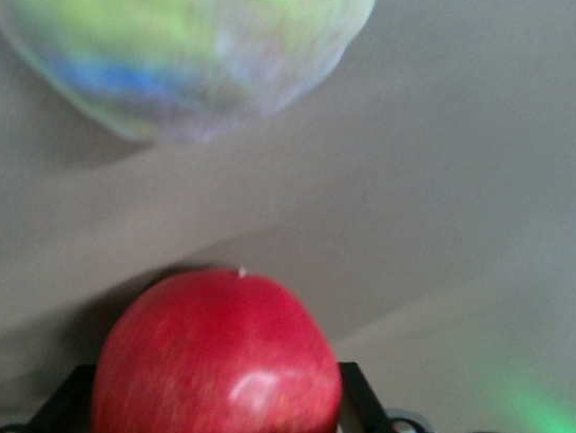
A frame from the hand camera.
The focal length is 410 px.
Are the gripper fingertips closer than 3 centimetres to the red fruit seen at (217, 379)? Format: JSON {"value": false}
